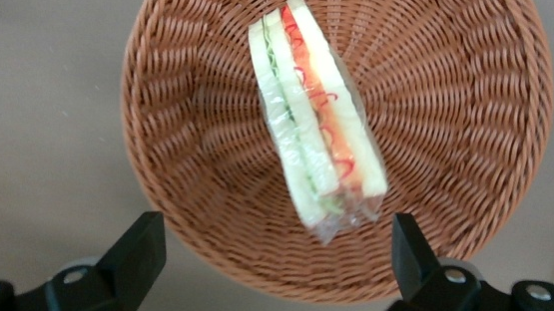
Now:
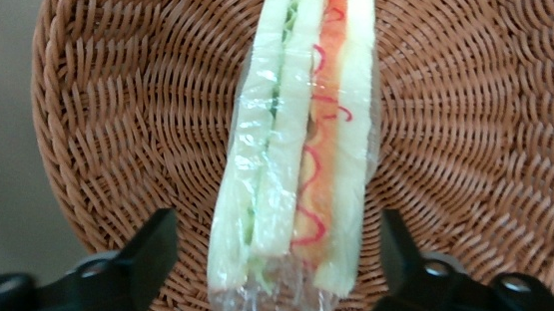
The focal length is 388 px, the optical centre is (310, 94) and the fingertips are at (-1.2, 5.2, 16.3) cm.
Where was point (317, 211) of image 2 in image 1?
[343, 157]
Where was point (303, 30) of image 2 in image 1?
[284, 62]
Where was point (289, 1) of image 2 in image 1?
[266, 50]
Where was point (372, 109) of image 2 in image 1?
[347, 85]
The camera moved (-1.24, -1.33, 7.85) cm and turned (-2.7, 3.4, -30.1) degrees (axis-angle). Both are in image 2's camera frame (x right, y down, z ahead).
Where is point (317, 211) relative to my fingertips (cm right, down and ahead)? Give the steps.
Same point in image 1: (343, 157)
Lens distortion: small
Corrected for the turn = (343, 157) rotated by (2.7, -3.4, 30.1) degrees = (290, 141)
Parallax in y = 141 − 211 = -70 px
Pixels from centre = 141 − 94 = 47 px
Depth = (focal length × move down − pixels from centre × move ahead) / parallax = (388 × (-1.33) − 47 × 7.85) / (-70) = (-516.04 − 368.95) / (-70) = -884.99 / (-70) = 12.6 cm
Right of the camera = (x − centre x) × depth / focal length = (317 − 310) × 12.6 / 388 = 0.2 cm
Down from the camera = (y − centre y) × depth / focal length = (211 − 94) × 12.6 / 388 = 3.8 cm
Offset = (right, down, depth) − fingertips = (0.2, 3.8, 12.6) − (-1.2, 5.2, 16.3) = (1.4, -1.4, -3.7) cm
Would the fingertips close on that exact spot? no
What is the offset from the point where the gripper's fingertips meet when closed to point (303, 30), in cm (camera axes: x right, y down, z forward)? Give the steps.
Same point in image 1: (284, 62)
Lens distortion: small
Corrected for the turn = (284, 62) rotated by (2.7, -3.4, 30.1) degrees = (286, 29)
Parallax in x = 286 − 303 = -17 px
Pixels from centre = 286 − 310 = -24 px
Depth = (focal length × move right − pixels from centre × move ahead) / parallax = (388 × (-1.24) − (-24) × 7.85) / (-17) = (-481.12 − (-188.4)) / (-17) = -292.72 / (-17) = 17.2 cm
Right of the camera = (x − centre x) × depth / focal length = (303 − 310) × 17.2 / 388 = -0.3 cm
Down from the camera = (y − centre y) × depth / focal length = (30 − 94) × 17.2 / 388 = -2.8 cm
Offset = (right, down, depth) − fingertips = (-0.3, -2.8, 17.2) − (-1.2, 5.2, 16.3) = (0.9, -8.0, 0.9) cm
Would the fingertips close on that exact spot? no
